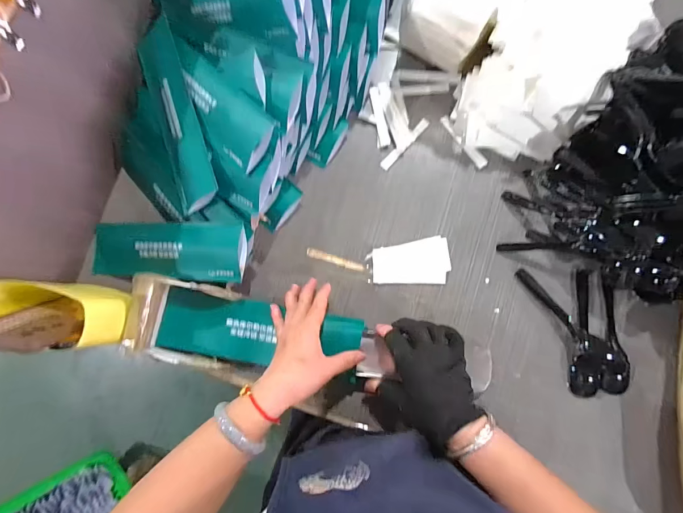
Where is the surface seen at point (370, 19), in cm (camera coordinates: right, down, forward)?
(3.6, -29.0, 41.7)

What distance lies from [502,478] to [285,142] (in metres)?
0.435

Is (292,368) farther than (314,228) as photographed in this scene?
No

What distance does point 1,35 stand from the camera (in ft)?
1.181

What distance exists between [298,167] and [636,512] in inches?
23.74

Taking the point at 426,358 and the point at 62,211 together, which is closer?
the point at 426,358

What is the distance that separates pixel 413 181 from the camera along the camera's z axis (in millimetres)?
482

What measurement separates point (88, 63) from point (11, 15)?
8.9 centimetres

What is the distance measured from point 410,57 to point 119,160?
1.564 ft

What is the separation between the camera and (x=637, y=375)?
0.416 metres

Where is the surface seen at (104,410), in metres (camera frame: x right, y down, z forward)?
(-0.802, 0.518, 1.152)

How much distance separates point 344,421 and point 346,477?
182mm

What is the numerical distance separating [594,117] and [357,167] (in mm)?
301

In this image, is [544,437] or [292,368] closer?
[292,368]

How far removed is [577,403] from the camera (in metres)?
0.421

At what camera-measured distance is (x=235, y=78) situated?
43.3 cm

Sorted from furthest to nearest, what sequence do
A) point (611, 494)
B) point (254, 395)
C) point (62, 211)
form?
point (62, 211)
point (611, 494)
point (254, 395)

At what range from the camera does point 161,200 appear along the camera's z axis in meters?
0.504

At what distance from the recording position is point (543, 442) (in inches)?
16.42

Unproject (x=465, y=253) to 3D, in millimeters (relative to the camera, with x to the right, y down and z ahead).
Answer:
(168, -4, 461)

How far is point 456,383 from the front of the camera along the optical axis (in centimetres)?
37.5

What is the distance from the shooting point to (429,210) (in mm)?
472

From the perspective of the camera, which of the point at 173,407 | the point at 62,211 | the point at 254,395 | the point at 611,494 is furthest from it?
the point at 173,407
